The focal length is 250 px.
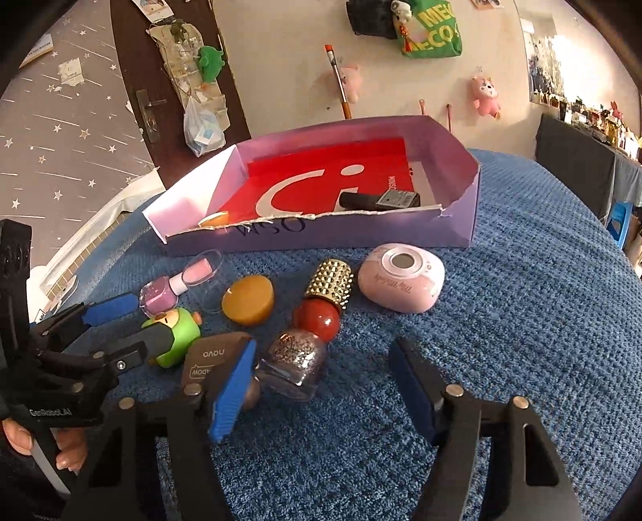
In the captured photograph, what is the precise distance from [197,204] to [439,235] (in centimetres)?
29.3

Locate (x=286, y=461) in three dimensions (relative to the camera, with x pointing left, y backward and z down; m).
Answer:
(0.017, -0.092, 0.087)

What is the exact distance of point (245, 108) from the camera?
1231 millimetres

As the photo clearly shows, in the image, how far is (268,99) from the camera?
1167mm

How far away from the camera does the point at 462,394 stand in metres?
0.067

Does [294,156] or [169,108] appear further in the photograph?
[169,108]

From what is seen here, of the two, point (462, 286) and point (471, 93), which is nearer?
point (462, 286)

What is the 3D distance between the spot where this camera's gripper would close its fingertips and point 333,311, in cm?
1.9

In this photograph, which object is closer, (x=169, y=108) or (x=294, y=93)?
(x=169, y=108)

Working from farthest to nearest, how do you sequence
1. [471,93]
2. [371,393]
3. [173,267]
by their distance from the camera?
[471,93] → [173,267] → [371,393]

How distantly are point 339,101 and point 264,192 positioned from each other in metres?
1.179

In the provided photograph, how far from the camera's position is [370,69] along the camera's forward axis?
3.019 feet

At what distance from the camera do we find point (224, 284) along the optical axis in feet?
0.645

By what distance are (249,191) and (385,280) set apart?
0.283m

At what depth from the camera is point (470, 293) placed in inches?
5.36

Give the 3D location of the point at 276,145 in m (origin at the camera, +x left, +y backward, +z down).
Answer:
(0.072, -0.347, -0.211)

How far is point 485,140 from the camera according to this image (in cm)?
100.3

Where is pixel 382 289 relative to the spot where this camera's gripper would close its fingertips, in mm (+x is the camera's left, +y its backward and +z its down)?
(-33, -5, -30)

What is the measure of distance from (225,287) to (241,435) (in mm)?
122

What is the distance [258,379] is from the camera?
0.120 m

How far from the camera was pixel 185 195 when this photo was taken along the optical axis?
0.272m

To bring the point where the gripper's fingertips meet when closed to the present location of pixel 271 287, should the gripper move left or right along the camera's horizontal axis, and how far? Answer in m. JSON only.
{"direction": "left", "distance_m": 0.034}

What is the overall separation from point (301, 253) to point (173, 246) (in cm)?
14.7

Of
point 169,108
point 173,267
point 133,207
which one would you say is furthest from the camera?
point 169,108

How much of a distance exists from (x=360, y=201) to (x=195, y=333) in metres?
0.176

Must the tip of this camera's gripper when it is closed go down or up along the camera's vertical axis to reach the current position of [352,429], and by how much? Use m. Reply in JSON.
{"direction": "down", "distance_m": 0.034}

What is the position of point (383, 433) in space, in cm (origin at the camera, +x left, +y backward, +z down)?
(-2.8, -9.4, 7.1)
